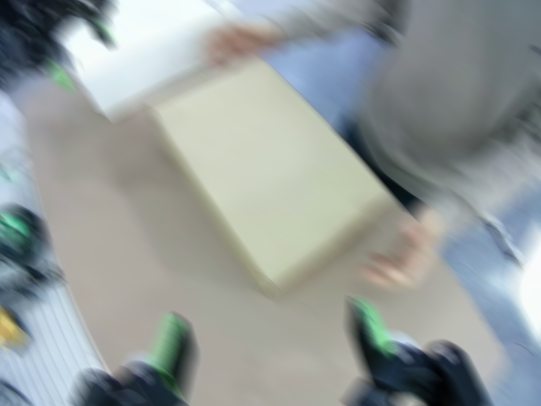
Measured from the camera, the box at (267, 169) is 43.4 centimetres away.
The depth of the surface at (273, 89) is 49.6 centimetres.
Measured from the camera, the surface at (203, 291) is 47.5 centimetres away.
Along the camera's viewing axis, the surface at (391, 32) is 231.8 centimetres out.
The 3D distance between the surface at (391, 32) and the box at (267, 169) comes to 261.0 centimetres.
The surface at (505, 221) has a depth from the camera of 154.1 centimetres.
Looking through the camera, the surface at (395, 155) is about 62.0 centimetres away.
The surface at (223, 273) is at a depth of 48.9 centimetres.
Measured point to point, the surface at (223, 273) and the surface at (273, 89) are 31.3 centimetres apart.
